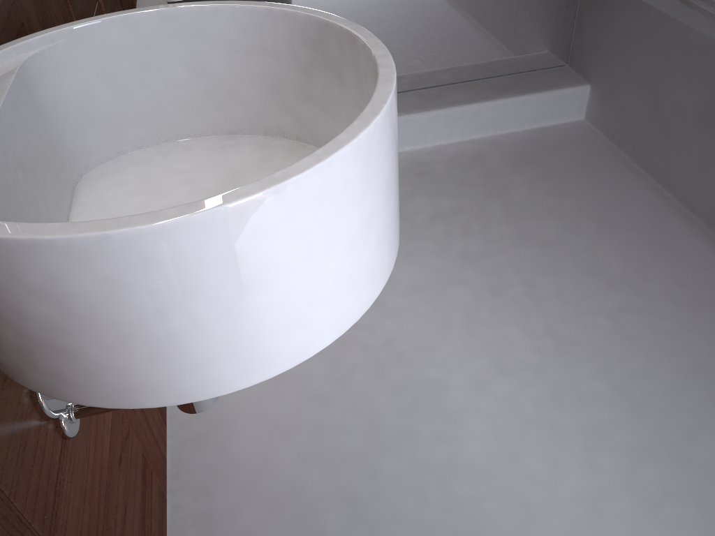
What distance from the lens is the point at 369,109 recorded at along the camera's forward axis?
46 centimetres

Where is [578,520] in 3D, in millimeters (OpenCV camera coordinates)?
(392, 447, 1097)

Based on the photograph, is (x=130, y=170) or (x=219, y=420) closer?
(x=130, y=170)

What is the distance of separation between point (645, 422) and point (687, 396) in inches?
4.8

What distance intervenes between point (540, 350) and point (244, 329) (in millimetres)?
1086

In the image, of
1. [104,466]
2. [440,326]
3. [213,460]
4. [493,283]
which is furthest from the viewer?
[493,283]

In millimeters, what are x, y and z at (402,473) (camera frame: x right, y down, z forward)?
(86, 394, 1186)

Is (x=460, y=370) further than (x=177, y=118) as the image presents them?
Yes

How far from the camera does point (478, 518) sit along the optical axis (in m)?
1.11

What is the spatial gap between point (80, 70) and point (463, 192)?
1368 mm

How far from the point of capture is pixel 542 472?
46.1 inches

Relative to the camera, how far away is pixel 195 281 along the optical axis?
399 mm

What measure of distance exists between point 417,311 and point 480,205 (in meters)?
0.48

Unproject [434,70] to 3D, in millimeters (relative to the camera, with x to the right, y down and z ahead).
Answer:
(263, -671, 2107)

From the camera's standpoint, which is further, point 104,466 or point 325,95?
point 104,466

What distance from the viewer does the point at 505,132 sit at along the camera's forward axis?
2.14 meters

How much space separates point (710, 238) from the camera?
5.42ft

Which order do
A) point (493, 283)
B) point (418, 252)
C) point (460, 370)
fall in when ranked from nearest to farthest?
point (460, 370) < point (493, 283) < point (418, 252)

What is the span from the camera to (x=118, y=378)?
17.5 inches

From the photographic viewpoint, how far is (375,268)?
1.71 ft

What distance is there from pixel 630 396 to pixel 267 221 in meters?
1.13

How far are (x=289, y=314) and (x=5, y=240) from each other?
0.19 m

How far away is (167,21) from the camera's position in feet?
2.20
